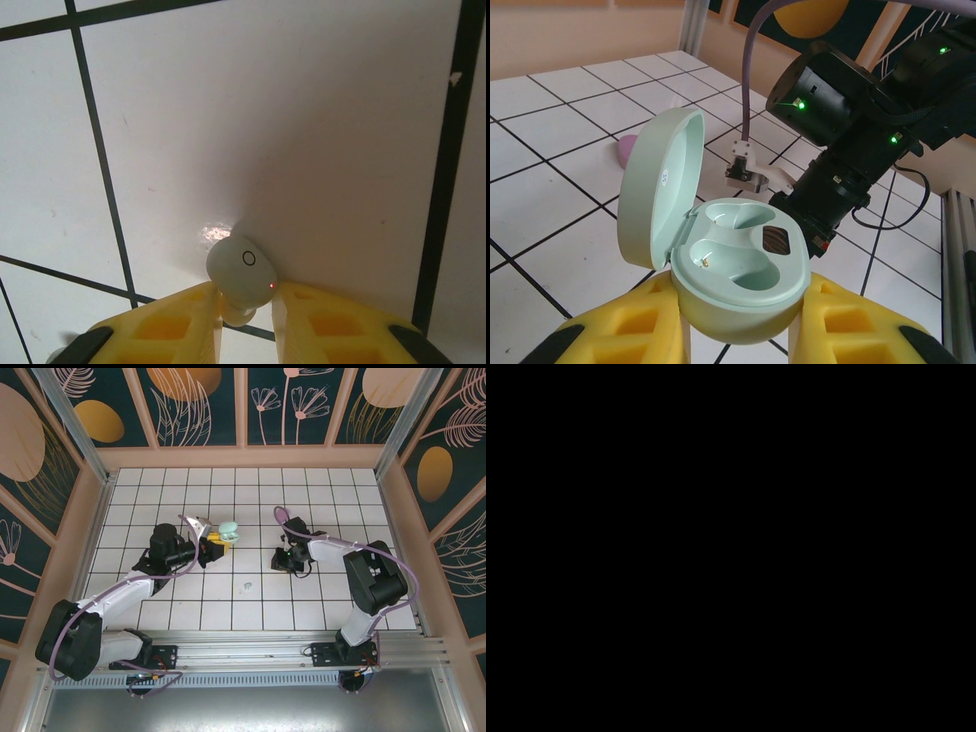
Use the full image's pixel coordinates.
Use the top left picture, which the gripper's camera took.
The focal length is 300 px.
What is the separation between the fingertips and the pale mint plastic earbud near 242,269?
1.3 cm.
